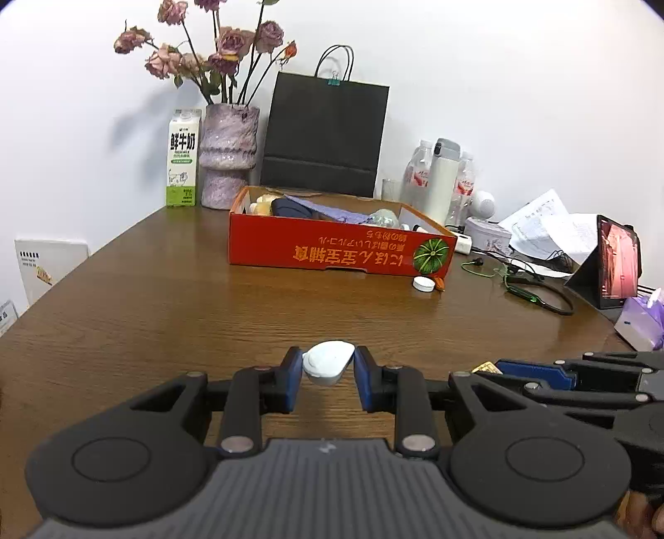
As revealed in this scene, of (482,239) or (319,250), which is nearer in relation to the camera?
(319,250)

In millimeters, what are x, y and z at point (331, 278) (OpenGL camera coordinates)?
(3, -1, -407)

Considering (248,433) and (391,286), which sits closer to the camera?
(248,433)

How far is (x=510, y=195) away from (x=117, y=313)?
3.257 feet

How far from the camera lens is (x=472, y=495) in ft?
0.134

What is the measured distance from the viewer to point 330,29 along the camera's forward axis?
0.593 m

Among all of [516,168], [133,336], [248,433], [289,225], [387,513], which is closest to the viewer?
[387,513]

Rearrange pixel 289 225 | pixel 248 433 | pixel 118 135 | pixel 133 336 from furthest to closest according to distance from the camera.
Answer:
1. pixel 118 135
2. pixel 289 225
3. pixel 133 336
4. pixel 248 433

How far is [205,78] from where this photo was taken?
526 millimetres

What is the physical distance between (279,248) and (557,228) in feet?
2.331

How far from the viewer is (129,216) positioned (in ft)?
2.445

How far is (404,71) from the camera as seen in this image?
654 millimetres

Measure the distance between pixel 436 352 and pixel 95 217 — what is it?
37.83 inches

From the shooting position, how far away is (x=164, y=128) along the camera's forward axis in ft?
2.166

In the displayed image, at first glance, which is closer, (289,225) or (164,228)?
(289,225)

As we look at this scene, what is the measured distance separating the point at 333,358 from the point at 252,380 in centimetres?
6.6

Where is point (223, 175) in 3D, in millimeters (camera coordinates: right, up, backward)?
(-234, 226, -630)

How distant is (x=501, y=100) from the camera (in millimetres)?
688

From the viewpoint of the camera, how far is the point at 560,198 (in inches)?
32.34

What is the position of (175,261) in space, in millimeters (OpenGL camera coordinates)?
(-213, 23, -392)

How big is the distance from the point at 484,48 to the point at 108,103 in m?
1.072

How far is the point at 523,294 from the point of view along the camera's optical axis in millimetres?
439

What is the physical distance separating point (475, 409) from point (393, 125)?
2.575 feet
